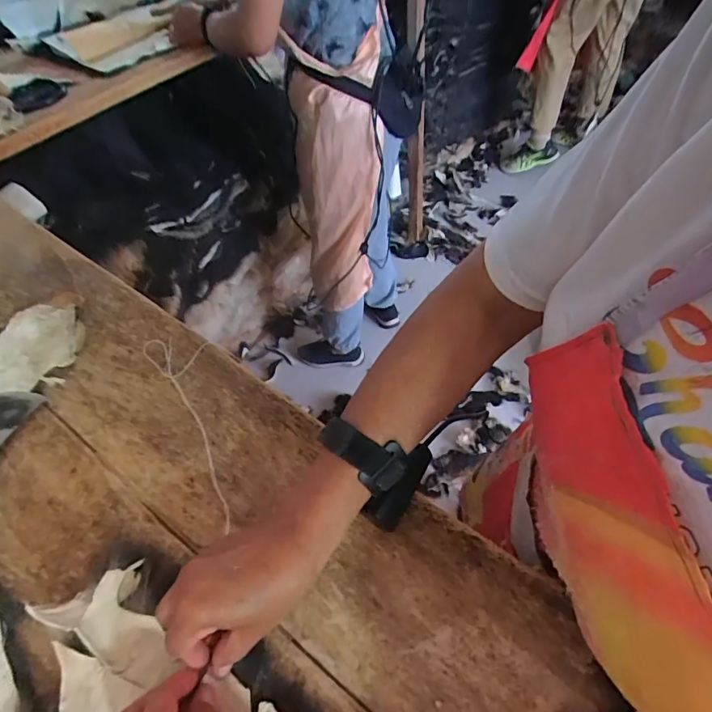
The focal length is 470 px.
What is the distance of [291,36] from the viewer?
0.871 m

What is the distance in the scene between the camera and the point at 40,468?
17.13 inches

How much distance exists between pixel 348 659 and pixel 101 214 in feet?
3.422

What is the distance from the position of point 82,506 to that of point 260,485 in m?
0.156

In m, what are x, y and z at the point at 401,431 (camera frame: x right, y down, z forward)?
(0.031, 0.052, 0.324)

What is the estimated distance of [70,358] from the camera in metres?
0.504

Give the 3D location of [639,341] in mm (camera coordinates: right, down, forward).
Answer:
(129, -6, 215)

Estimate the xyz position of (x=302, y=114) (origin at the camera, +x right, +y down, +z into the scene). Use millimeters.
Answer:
(-111, -497, 969)

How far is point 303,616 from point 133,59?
0.996 meters

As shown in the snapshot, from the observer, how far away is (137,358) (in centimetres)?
50.0

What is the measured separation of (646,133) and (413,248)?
154.9 cm

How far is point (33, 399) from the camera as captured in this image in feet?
1.558

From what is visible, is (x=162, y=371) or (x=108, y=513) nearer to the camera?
(x=108, y=513)

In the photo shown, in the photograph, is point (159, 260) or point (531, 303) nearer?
point (531, 303)

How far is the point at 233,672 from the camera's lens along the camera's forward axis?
32.6cm

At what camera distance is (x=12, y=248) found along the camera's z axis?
24.18 inches

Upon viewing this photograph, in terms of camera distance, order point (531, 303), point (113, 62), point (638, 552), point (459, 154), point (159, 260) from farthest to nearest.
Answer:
point (459, 154), point (159, 260), point (113, 62), point (531, 303), point (638, 552)

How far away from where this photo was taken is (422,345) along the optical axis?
1.062ft

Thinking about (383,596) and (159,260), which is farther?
(159,260)

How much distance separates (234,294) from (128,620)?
1146mm

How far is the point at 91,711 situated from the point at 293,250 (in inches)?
53.06

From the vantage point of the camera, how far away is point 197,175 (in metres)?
1.182

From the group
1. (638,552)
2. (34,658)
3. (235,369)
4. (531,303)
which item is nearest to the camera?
(638,552)
